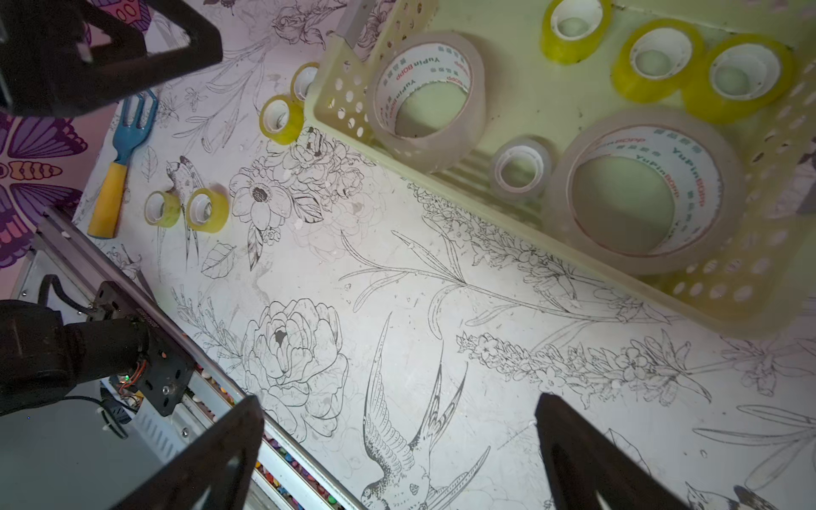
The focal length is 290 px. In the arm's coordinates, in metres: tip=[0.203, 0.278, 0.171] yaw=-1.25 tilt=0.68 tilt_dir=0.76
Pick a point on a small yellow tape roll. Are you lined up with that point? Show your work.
Small yellow tape roll: pixel (664, 48)
Spot straight below the gripper: (462, 341)
Error right in the picture ≈ 0.155 m
Error up in the picture ≈ 0.208 m
Picture right, in the arm's axes = (cos(yaw), sin(yaw)) = (cos(-1.25), sin(-1.25)) = (0.315, -0.949)
Picture up, in the arm's axes = (-sin(yaw), cos(yaw)) = (0.949, 0.315)
Move = error right × picture right + error up × picture up = 0.155 × (0.315, -0.949) + 0.208 × (0.949, 0.315) = (0.246, -0.082) m
Goal = tip + move = (0.203, 0.278) + (0.246, -0.082) = (0.449, 0.196) m
Distance to move = √(0.246² + (-0.082)²) = 0.259 m
Lined up (within 0.02 m)? 0.259 ≥ 0.02, so no
